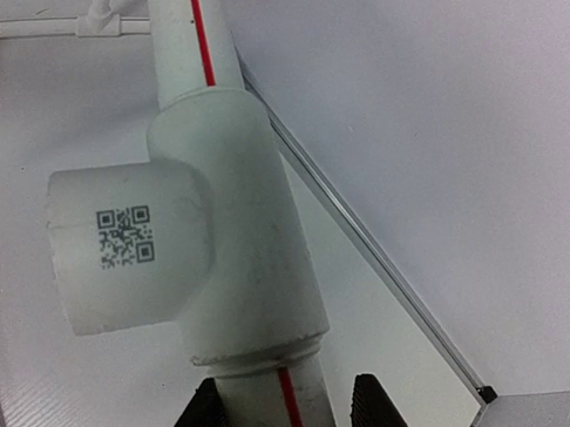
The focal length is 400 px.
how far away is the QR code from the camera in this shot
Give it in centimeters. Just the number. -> 7.3
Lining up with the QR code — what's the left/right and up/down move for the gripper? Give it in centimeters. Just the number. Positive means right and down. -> -3.4, -4.8
